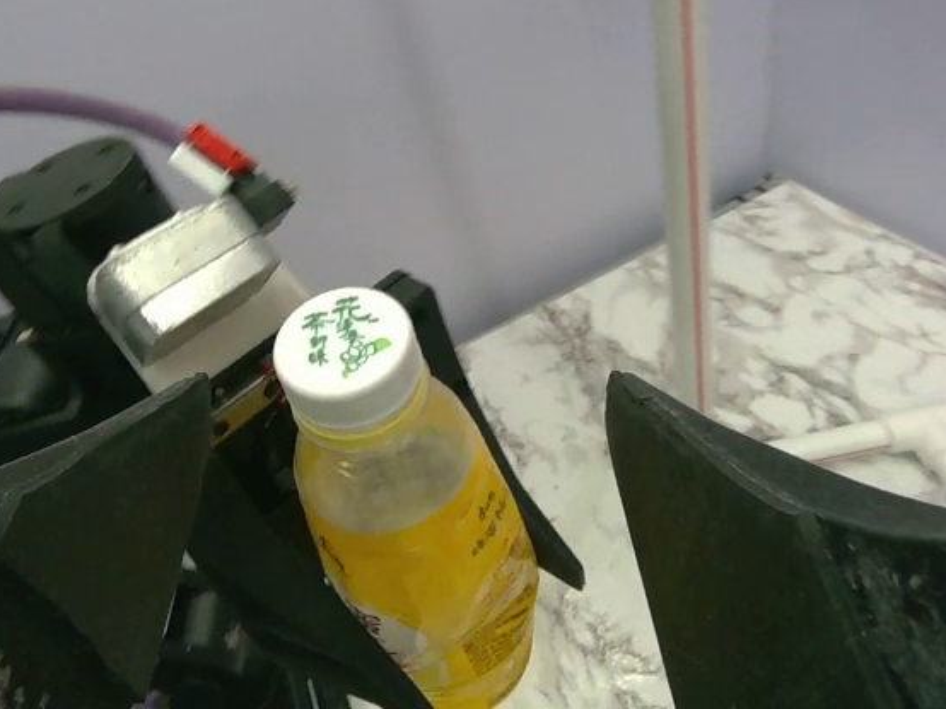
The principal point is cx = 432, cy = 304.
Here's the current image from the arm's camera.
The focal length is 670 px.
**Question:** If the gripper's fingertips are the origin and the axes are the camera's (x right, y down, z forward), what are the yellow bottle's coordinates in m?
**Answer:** (0.002, 0.036, 0.017)

